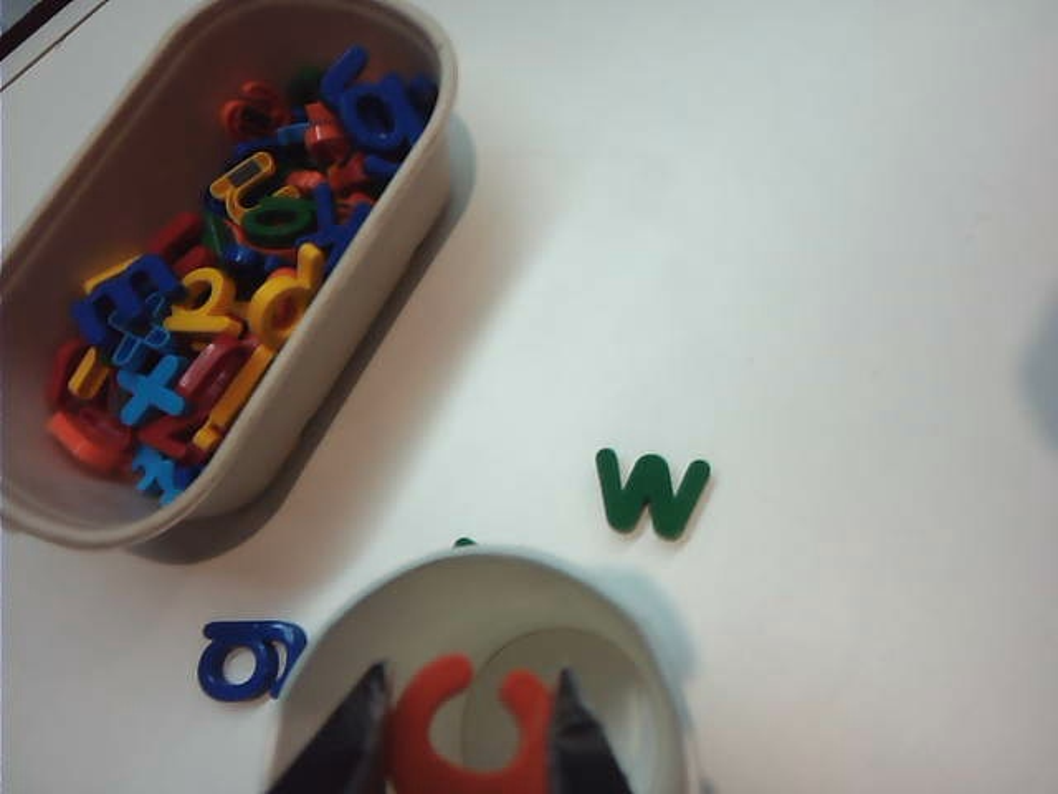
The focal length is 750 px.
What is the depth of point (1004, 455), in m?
0.20
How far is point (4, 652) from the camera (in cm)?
24.3
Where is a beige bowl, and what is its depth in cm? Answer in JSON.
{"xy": [323, 359], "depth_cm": 22.1}
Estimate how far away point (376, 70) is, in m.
0.25
